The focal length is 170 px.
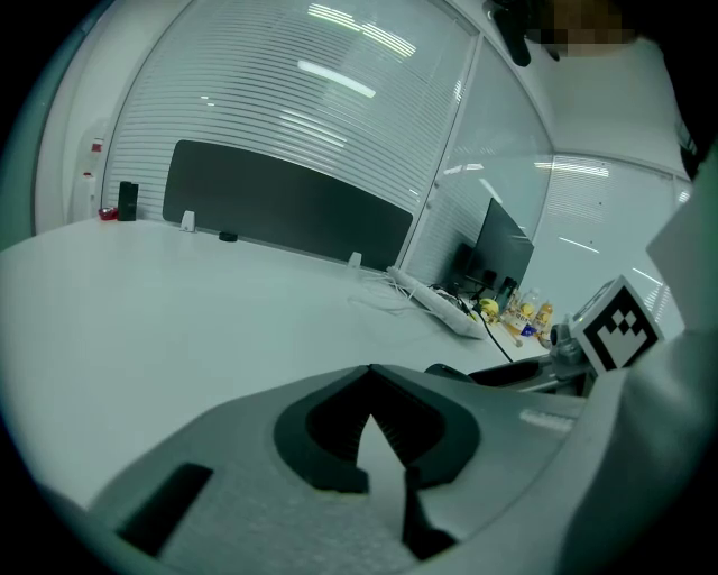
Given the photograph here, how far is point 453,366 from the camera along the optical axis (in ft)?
0.761

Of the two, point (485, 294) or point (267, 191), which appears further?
point (485, 294)

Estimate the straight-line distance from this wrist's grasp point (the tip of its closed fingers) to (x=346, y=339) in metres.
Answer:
0.115

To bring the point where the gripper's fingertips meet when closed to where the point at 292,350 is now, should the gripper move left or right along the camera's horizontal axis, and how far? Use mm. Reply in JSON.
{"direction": "left", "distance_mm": 82}

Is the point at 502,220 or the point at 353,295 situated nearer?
the point at 353,295

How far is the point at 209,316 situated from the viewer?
155mm

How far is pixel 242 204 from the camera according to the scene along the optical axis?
380mm

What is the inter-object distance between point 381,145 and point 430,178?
0.226m

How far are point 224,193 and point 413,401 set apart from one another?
1.848ft

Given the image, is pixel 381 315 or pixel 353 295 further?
pixel 353 295

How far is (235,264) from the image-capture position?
289 millimetres

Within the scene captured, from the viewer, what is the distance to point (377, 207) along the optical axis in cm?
50.9

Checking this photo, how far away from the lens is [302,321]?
220 mm

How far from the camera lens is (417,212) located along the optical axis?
0.606 metres

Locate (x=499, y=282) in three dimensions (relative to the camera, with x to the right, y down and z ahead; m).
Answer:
(0.710, -0.002, 0.726)

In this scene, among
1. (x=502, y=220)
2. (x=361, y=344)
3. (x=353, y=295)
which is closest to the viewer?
(x=361, y=344)

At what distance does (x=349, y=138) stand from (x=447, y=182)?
427mm

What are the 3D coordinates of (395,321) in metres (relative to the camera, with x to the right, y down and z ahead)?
(0.065, 0.074, 0.313)

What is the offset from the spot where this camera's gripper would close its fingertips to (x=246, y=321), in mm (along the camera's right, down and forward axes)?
(-145, -7, 67)

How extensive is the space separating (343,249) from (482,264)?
0.584 m

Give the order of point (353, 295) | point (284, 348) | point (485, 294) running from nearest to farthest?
point (284, 348)
point (353, 295)
point (485, 294)

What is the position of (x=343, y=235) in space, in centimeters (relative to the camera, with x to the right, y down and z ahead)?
(-5.5, -14.9, 51.6)

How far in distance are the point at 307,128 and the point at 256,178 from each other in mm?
208

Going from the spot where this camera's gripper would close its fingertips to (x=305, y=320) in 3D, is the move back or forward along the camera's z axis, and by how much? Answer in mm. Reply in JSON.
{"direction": "forward", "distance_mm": 115}

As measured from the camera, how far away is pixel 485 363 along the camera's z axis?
263mm

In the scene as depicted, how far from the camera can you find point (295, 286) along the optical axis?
0.997ft

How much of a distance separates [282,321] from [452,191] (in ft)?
2.565
